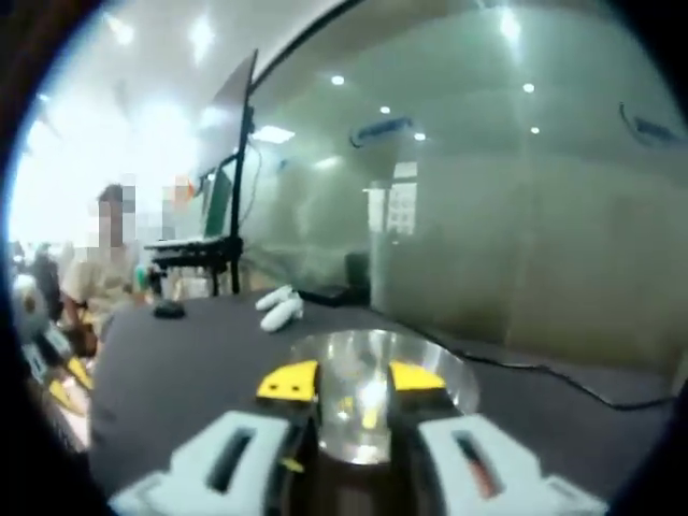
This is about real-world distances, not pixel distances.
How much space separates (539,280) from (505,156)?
0.258 meters

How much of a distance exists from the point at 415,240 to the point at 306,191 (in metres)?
0.500

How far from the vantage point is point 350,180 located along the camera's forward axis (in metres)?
0.678

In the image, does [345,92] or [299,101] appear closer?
[345,92]

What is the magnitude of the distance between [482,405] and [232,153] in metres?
0.772

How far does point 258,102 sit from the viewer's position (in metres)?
1.164

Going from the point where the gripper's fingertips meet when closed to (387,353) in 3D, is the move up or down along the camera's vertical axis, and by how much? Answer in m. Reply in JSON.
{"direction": "down", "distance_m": 0.059}

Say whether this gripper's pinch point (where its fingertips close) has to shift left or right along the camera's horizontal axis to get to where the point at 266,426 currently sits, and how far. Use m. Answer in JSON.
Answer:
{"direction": "left", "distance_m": 0.037}

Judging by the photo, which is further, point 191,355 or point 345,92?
point 345,92

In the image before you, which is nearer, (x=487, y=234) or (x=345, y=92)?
(x=487, y=234)

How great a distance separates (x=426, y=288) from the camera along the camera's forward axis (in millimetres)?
541

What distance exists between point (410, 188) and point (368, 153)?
0.188 meters

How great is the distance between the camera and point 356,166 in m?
0.656

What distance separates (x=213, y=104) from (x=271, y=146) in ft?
1.393

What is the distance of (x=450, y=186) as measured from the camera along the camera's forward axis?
0.461 m

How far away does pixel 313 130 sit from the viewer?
2.585 feet

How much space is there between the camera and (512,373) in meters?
0.283

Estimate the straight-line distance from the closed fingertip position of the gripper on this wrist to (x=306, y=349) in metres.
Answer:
0.144

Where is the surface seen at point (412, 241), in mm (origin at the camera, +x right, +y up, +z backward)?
(147, 48, -558)

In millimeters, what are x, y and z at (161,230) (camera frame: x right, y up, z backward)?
(-2651, 408, -2254)

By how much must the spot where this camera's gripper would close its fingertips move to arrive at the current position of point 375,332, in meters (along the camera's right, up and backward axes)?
(0.016, -0.037, -0.150)

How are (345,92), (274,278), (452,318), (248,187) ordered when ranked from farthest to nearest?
1. (248,187)
2. (274,278)
3. (345,92)
4. (452,318)

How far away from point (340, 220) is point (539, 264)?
0.585m

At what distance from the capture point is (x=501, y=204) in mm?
379

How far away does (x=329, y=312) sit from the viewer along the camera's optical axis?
22.74 inches

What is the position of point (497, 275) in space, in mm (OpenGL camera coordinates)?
(296, -32, -401)

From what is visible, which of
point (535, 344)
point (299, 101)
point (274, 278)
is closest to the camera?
point (535, 344)
